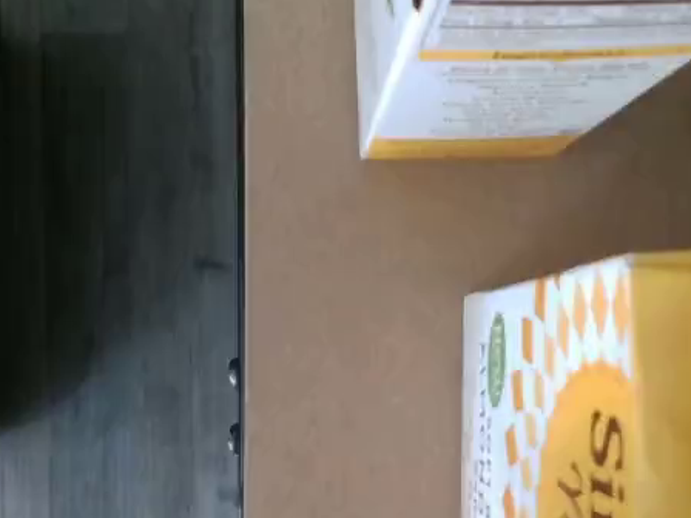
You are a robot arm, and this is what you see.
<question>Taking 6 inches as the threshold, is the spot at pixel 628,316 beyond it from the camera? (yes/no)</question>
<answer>no</answer>
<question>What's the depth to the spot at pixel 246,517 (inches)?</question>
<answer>9.3 inches</answer>
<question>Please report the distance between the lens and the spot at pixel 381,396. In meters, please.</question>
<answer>0.240 meters</answer>
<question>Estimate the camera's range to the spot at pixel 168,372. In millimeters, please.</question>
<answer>948 millimeters</answer>
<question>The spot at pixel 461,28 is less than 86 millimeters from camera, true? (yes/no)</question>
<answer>no</answer>
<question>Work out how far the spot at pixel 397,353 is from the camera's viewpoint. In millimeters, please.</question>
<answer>241 millimeters</answer>
